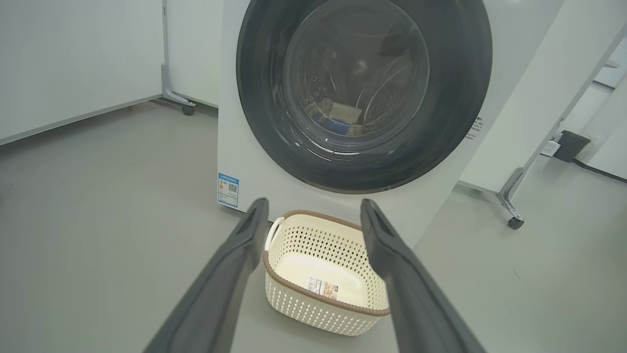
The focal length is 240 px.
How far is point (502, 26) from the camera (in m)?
0.380
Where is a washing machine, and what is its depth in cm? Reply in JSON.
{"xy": [369, 82], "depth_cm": 51.8}
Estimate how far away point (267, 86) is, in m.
0.516
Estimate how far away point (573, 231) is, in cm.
116.4
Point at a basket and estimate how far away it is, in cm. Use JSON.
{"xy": [325, 287], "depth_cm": 58.8}
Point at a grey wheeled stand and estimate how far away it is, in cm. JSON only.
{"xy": [515, 223], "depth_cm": 105.5}
